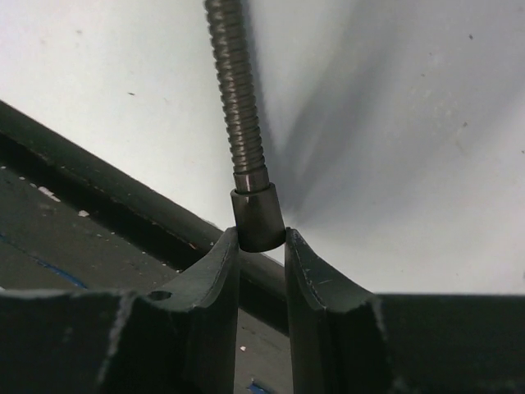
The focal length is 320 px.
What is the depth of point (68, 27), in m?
0.146
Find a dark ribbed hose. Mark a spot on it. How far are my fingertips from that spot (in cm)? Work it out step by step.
Where the fingertips would meet: pixel (263, 235), depth ≈ 14.9 cm
Dark ribbed hose: pixel (225, 12), depth ≈ 11.5 cm
Ahead = object depth - fingertip depth = 11.5 - 14.9 = -3.4 cm
Right of the fingertips ≈ -1.4 cm
Down from the fingertips ≈ -8.4 cm
Total distance = √(ahead² + right² + down²) = √((-3.4)² + (-1.4)² + (-8.4)²) = 9.2 cm
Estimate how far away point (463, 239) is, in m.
0.134
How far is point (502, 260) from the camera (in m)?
0.133
